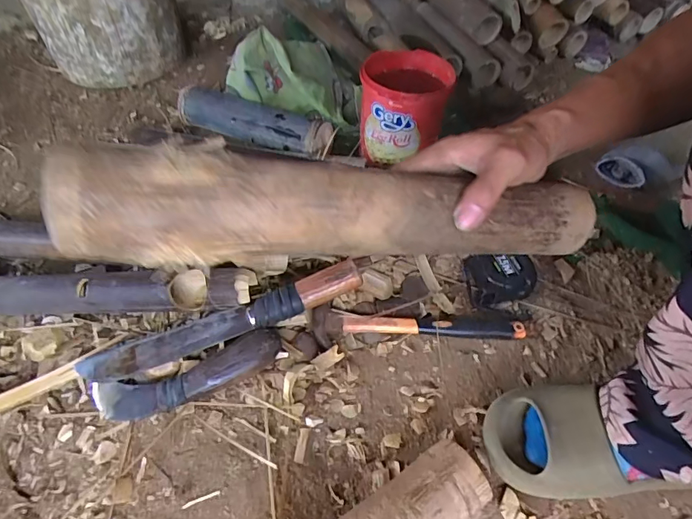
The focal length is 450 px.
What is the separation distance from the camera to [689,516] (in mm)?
447

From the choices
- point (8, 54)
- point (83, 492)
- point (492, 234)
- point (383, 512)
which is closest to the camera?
point (492, 234)

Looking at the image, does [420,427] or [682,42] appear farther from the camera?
[420,427]

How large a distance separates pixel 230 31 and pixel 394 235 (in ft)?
3.087

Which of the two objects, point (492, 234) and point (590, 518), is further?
point (590, 518)

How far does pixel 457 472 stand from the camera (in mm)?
426

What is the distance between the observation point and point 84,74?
0.851 metres

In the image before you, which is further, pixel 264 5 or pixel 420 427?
pixel 264 5

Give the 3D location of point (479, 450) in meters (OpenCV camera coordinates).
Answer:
(0.144, 0.207, 0.486)

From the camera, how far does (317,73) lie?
807mm

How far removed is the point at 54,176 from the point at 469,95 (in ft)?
2.748

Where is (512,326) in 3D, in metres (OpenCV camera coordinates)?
(0.206, 0.084, 0.555)

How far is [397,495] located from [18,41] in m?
1.168

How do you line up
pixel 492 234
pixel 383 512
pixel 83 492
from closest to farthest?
pixel 492 234 < pixel 383 512 < pixel 83 492

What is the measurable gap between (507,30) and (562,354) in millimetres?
728

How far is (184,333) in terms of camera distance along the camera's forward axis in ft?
1.735

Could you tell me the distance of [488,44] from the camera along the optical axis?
3.102ft

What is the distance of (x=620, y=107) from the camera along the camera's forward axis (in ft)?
1.187

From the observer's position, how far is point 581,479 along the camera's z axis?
0.435 metres

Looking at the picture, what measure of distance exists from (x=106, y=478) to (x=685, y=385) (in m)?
0.541

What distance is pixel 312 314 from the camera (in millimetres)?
560

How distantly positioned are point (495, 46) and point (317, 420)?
0.838 meters

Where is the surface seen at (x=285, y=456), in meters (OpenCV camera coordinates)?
(-0.065, 0.211, 0.481)
